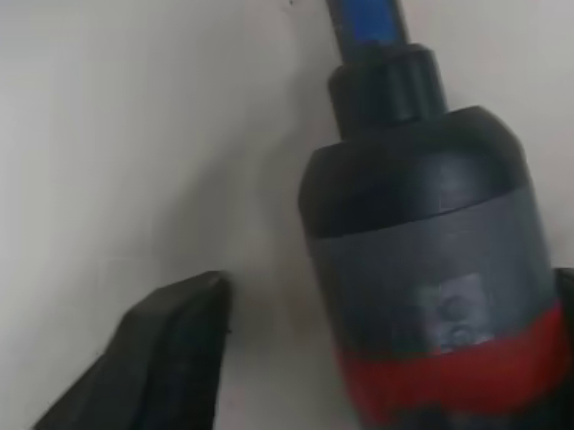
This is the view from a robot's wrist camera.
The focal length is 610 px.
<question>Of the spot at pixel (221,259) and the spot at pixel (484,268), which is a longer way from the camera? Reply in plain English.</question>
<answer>I'd go with the spot at pixel (221,259).</answer>
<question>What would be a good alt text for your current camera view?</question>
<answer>A blurry close-up of a black, grey and red cylindrical object with a blue part at its tip, against a pale surface.</answer>
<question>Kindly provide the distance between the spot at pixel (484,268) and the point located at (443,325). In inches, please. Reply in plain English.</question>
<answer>They're about 0.4 inches apart.</answer>
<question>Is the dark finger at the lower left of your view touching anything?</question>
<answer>No, nothing that can be seen.</answer>
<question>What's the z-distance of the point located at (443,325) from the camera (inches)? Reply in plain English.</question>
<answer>Looks like 3.0 inches.</answer>
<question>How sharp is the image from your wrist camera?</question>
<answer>The image is soft and blurry, with little fine detail visible.</answer>
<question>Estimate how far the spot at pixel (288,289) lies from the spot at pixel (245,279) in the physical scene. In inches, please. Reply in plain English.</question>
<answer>Roughly 0.3 inches.</answer>
